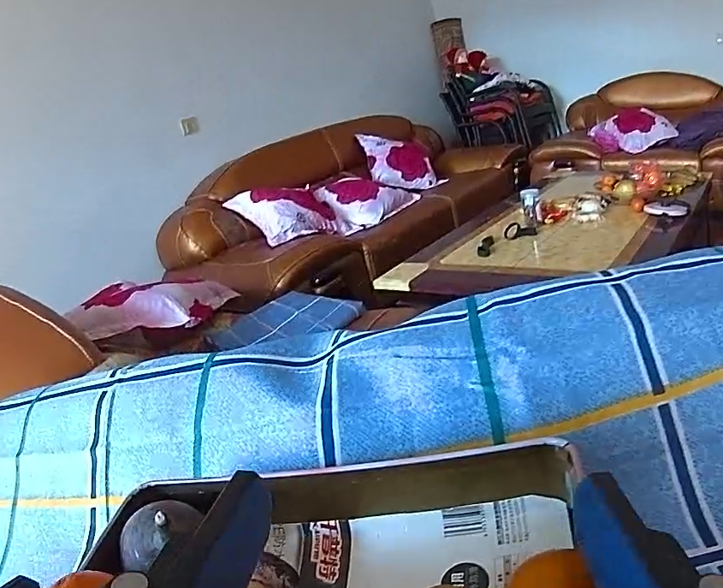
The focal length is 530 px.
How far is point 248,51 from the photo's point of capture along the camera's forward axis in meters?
2.839

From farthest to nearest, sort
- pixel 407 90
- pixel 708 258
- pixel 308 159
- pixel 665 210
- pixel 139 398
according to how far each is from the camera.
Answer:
1. pixel 407 90
2. pixel 308 159
3. pixel 665 210
4. pixel 139 398
5. pixel 708 258

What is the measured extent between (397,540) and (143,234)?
254.3cm

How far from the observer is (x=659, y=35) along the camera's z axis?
3106mm

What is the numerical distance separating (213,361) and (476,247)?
1.357 meters

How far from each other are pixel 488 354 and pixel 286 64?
10.514 feet

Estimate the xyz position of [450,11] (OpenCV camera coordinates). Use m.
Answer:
(0.695, -2.444, 4.014)

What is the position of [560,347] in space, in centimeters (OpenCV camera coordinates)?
(9.4, 2.5, 23.6)

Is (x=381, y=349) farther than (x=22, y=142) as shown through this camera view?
No

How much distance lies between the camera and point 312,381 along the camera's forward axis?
0.900 ft

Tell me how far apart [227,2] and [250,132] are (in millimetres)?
833

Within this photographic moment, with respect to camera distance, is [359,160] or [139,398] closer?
[139,398]

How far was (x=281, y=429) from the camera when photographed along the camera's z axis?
0.254 meters

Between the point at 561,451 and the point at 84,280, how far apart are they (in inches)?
97.57

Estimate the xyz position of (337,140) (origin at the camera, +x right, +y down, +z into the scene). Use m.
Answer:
(-0.153, -0.909, 3.035)

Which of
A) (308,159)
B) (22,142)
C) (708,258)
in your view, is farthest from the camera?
(308,159)

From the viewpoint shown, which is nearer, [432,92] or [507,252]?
[507,252]

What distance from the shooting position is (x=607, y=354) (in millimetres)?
225

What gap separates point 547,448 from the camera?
0.182 metres

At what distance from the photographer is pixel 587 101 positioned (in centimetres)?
334.7

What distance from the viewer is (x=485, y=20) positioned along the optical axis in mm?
3870

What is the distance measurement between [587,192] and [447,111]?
2583mm

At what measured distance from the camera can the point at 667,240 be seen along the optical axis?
1.272m
